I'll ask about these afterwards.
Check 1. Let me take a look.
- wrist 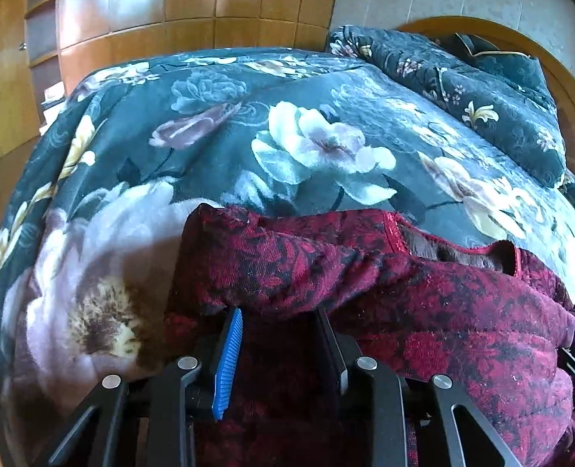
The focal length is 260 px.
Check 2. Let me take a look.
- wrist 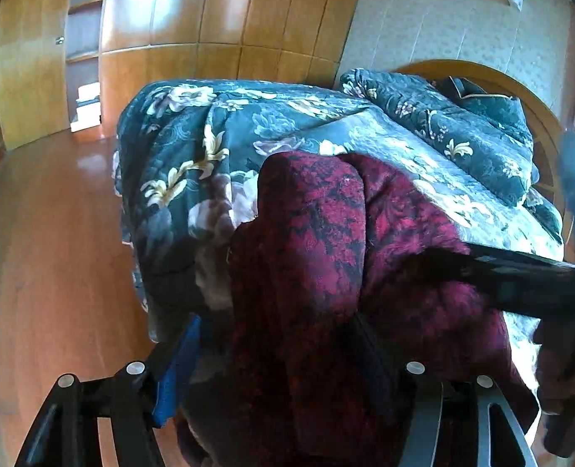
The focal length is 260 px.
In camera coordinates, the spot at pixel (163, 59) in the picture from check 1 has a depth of 53.2 centimeters.
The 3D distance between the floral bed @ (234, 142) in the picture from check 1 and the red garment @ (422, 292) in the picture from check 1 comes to 20.6 centimeters.
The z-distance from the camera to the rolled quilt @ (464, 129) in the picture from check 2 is 86.6 centimeters.
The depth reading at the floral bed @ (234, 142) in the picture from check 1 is 23.5 centimeters.
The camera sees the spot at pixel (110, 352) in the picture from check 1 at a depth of 9.9 centimeters.
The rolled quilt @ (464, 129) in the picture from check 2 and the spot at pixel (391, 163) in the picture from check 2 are 62.2 centimeters apart.
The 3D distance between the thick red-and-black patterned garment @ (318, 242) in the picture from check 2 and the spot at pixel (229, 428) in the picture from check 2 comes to 16.3 centimeters.
